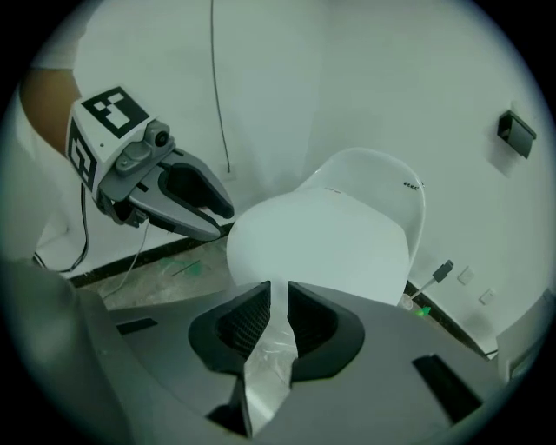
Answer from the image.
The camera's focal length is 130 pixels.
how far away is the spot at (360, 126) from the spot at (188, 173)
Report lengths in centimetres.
It's about 86.8 cm.

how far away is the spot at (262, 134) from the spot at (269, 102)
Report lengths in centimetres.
It's about 16.9 cm.

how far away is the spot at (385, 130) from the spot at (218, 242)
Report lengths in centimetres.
It's about 112.9 cm.

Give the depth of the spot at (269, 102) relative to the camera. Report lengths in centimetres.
The camera is 53.8 cm from the spot at (269, 102).

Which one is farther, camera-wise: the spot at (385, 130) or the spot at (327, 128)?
I think the spot at (327, 128).

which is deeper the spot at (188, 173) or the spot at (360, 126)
The spot at (360, 126) is more distant.

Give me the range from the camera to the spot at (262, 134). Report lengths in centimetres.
Its depth is about 62.1 cm.

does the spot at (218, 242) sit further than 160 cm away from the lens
no

